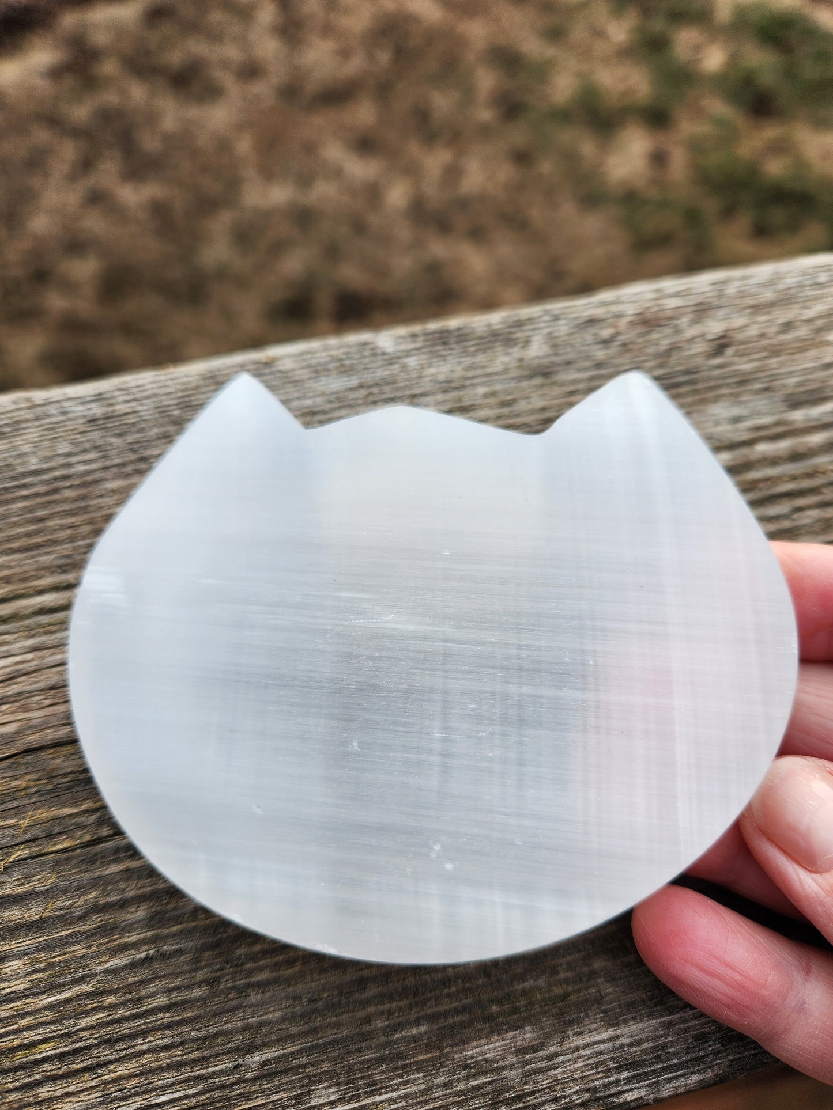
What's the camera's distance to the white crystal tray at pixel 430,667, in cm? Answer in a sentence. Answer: As far as I can tell, the white crystal tray at pixel 430,667 is 12.1 cm from the camera.
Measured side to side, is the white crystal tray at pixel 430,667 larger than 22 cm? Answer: No.
